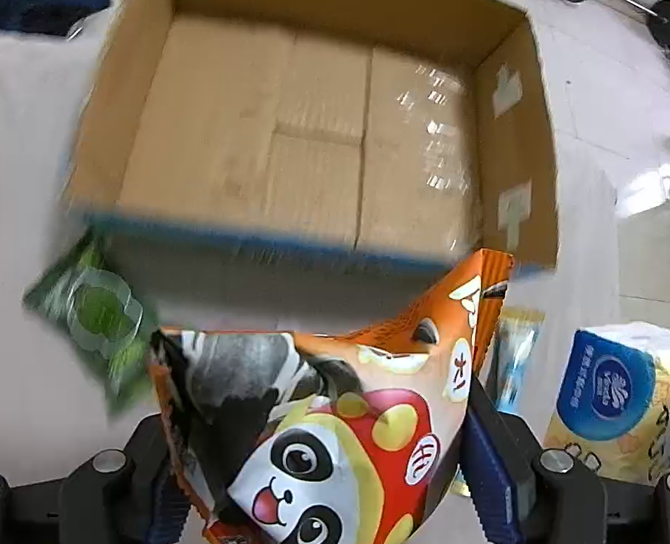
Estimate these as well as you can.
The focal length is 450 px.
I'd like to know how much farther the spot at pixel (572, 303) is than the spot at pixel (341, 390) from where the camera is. 13.0 inches
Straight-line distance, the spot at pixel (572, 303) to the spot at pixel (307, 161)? 11.5 inches
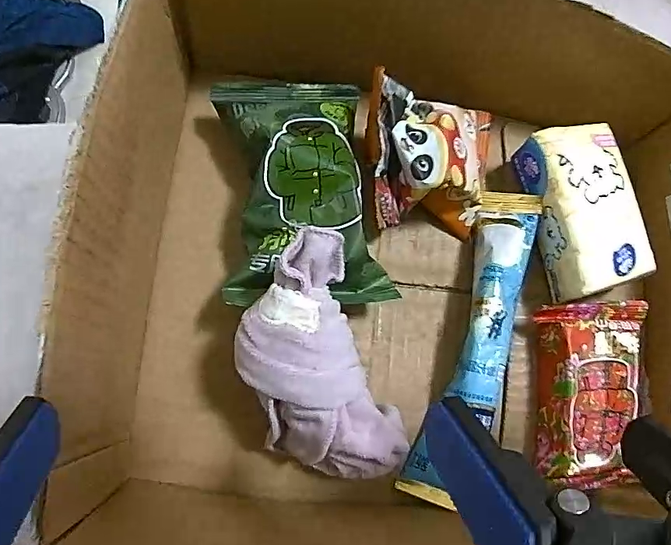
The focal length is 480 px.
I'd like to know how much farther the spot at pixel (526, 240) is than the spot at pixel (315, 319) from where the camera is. 2.8 inches
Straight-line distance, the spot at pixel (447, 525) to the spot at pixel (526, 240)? 6.0 inches
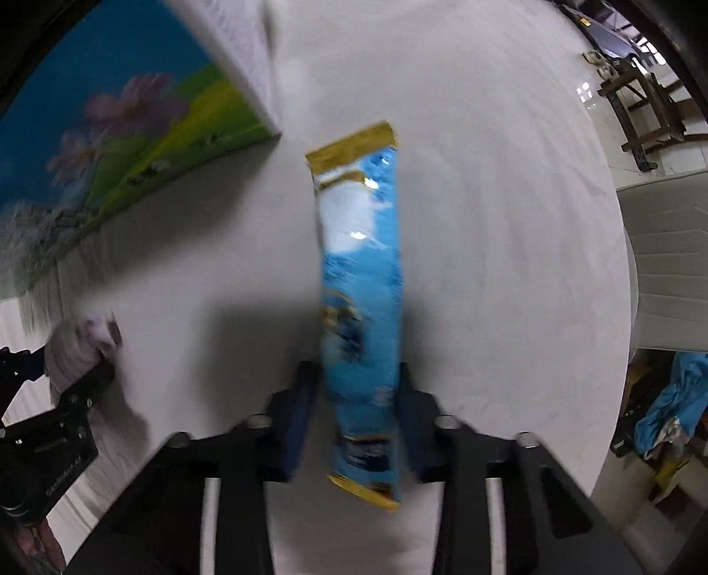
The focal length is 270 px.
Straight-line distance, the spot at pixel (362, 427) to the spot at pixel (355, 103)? 5.4 inches
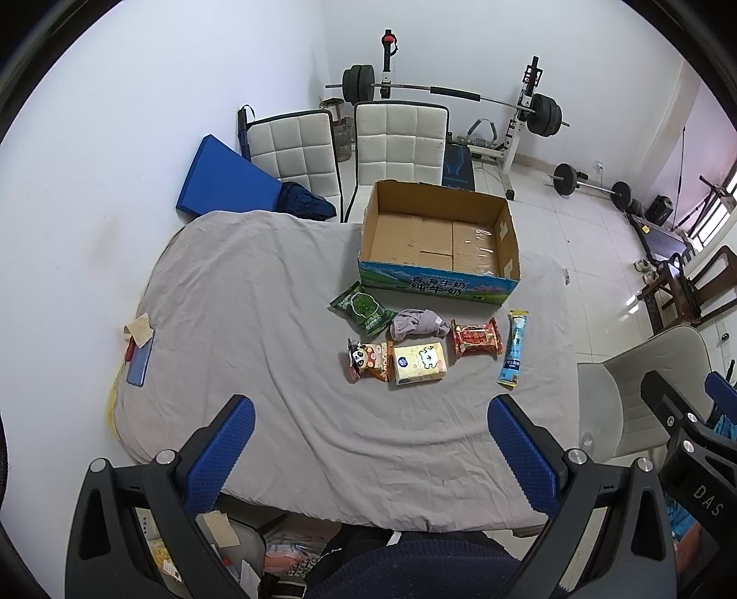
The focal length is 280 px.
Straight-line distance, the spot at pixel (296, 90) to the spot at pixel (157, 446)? 71.8 inches
